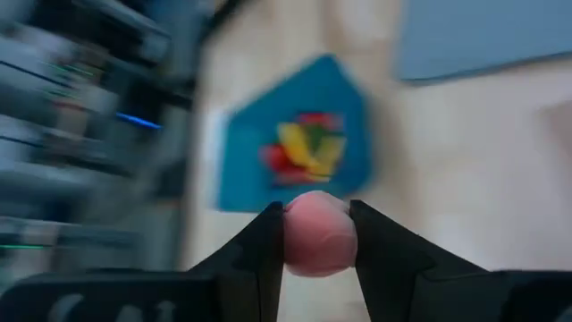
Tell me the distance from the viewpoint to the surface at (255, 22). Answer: Around 20.7in
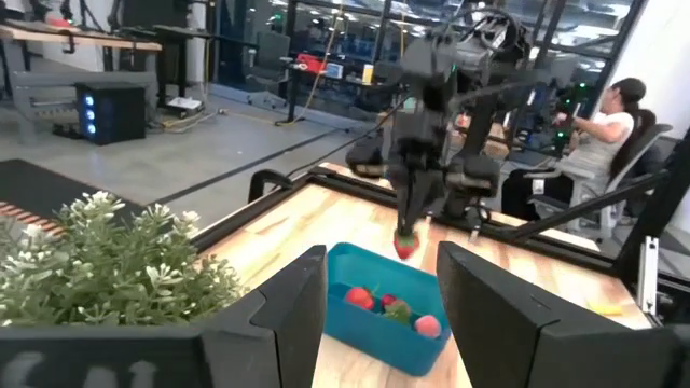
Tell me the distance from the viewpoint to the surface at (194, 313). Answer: Around 8.8in
